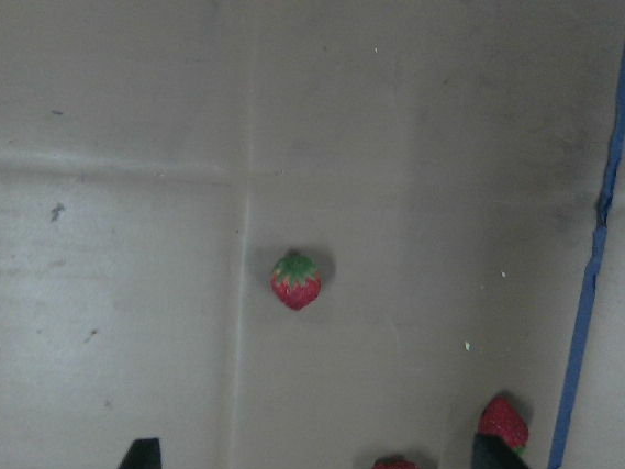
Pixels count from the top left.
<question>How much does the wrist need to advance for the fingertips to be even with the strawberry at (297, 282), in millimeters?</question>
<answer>158</answer>
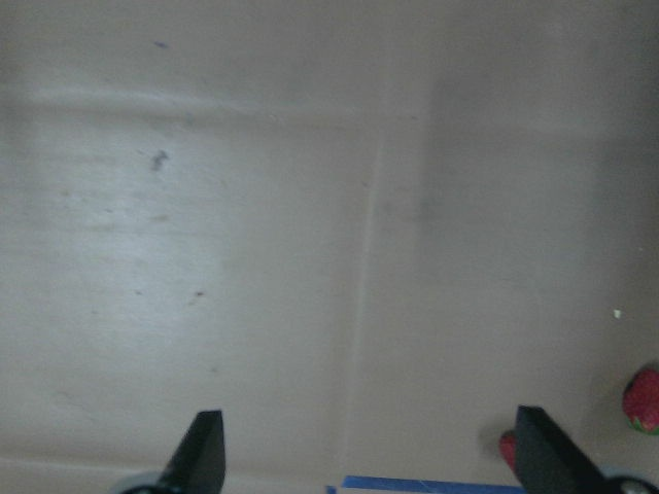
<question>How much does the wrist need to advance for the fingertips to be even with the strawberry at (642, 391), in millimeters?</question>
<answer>125</answer>
